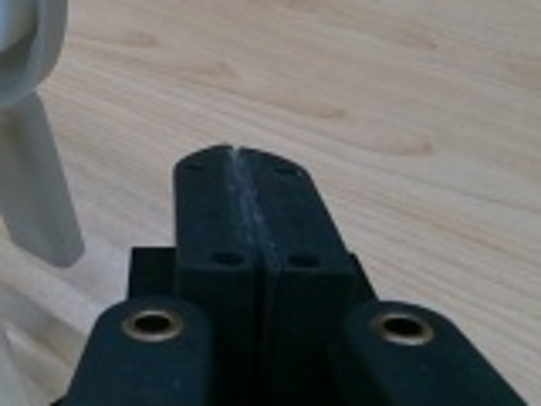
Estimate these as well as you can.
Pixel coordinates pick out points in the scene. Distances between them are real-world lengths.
spatial distance the spot at (312, 252) to the spot at (326, 18): 0.253 meters
the spot at (224, 333) range from camera: 0.082 meters
the spot at (529, 255) depth estimate: 0.239 meters
the spot at (312, 252) vs the spot at (326, 18) farther: the spot at (326, 18)
the spot at (211, 177) distance from viewpoint: 0.108 meters
camera range to the spot at (218, 235): 0.088 meters
distance the spot at (211, 177) to the spot at (218, 235): 0.022 meters
the spot at (431, 390) depth from viewpoint: 0.065 meters
